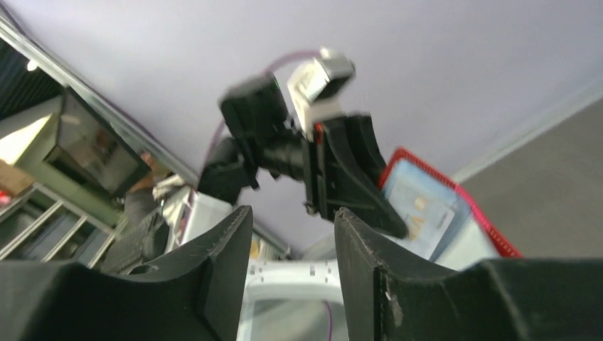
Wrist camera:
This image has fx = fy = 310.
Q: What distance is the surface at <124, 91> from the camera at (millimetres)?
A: 664 mm
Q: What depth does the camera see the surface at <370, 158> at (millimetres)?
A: 302 mm
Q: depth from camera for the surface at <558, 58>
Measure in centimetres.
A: 63.5 cm
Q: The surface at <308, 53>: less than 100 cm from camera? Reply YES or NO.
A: YES
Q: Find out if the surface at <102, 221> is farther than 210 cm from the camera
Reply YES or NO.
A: YES
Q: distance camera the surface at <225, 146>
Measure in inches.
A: 15.1 in
